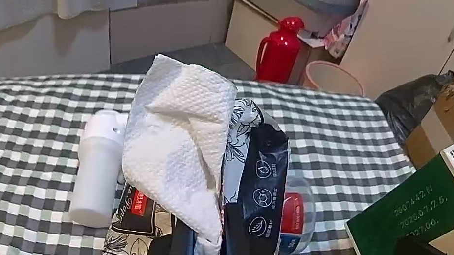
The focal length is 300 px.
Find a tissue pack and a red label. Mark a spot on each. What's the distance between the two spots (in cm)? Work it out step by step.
Tissue pack: at (264, 177), depth ≈ 14.8 cm
Red label: at (298, 207), depth ≈ 19.1 cm
Gap across the image ≈ 4.2 cm
Depth gap = 19.1 - 14.8 = 4.3 cm
Total distance = sqrt(gap across the image^2 + depth gap^2) = sqrt(4.2^2 + 4.3^2) = 6.0 cm
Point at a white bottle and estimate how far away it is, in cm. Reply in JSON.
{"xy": [98, 173], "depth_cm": 21.7}
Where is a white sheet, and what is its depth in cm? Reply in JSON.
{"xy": [176, 143], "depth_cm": 11.8}
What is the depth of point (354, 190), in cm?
27.5
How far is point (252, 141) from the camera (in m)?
0.152
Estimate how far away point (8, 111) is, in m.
0.272
